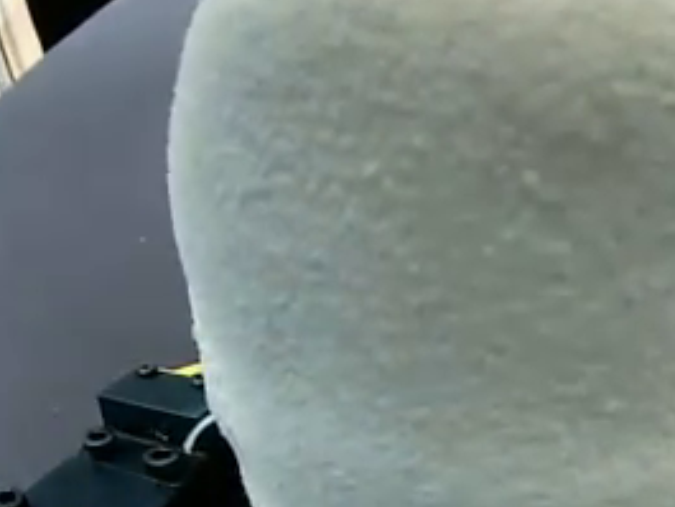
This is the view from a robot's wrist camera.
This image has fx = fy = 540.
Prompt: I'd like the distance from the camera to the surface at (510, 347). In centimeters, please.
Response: 4.6

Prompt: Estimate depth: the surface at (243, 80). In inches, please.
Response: 1.9

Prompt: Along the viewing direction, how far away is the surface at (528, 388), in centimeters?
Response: 4.7

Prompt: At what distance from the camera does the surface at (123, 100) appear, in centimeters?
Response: 31.3

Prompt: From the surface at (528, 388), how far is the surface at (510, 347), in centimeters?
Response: 0.5

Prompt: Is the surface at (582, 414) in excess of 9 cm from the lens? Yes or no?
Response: No

